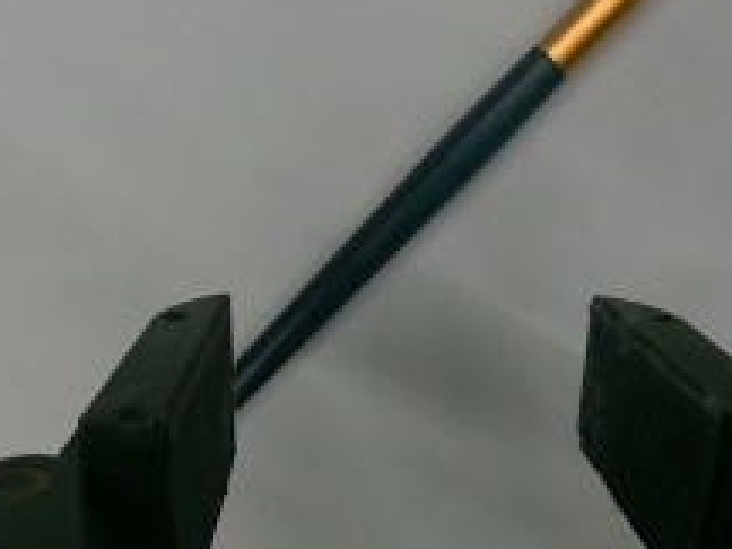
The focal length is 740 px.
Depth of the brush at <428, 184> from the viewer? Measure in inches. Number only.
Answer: 4.7
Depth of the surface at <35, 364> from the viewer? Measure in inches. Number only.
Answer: 5.0
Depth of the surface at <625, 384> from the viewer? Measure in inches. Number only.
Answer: 3.5
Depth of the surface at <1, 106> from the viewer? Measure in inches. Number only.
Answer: 4.8
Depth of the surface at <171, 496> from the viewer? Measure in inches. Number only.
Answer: 2.7
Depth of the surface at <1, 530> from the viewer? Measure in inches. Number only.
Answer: 2.3
